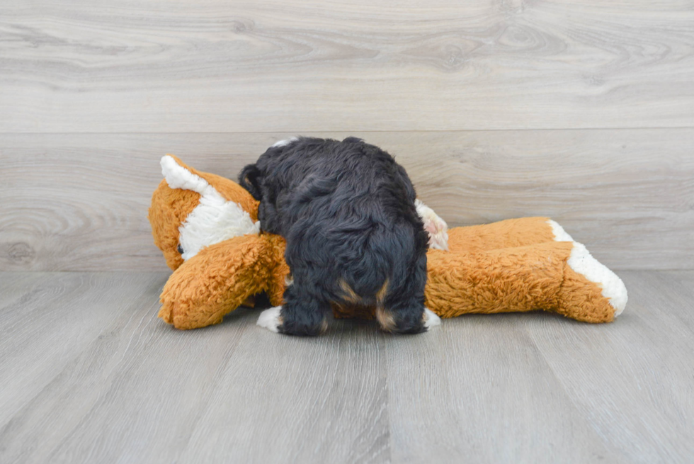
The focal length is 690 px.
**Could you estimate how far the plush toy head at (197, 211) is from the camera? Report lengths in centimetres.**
around 83.3 centimetres

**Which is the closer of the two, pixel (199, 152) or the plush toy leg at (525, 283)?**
the plush toy leg at (525, 283)

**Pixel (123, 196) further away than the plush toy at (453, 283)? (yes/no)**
yes

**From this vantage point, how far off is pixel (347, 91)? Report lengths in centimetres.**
around 94.4 centimetres

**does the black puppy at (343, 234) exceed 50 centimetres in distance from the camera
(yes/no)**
yes

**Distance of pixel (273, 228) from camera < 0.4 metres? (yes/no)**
no

